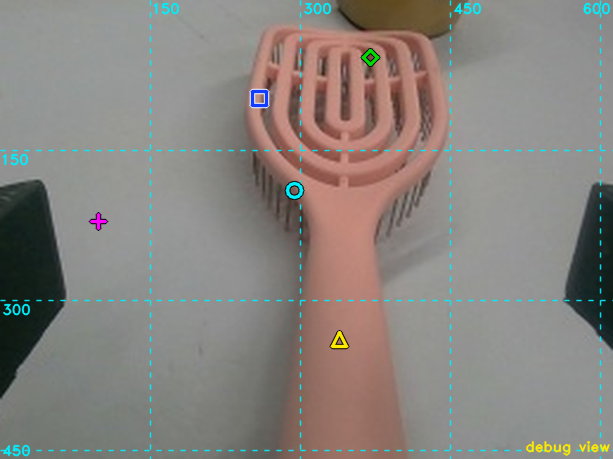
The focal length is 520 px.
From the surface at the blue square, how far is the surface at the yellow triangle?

distance from the surface at the blue square to the surface at the yellow triangle is roughly 9.9 centimetres

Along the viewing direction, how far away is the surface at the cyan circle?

The range from the camera to the surface at the cyan circle is 17.0 centimetres.

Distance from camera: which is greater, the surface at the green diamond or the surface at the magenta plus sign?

As for the surface at the green diamond and the surface at the magenta plus sign, the farther away is the surface at the green diamond.

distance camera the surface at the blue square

In camera coordinates, the surface at the blue square has a depth of 18.6 centimetres.

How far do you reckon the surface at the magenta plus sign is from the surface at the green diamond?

From the surface at the magenta plus sign to the surface at the green diamond it is 13.0 centimetres.

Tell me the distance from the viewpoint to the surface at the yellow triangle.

The distance between the lens and the surface at the yellow triangle is 12.6 centimetres.

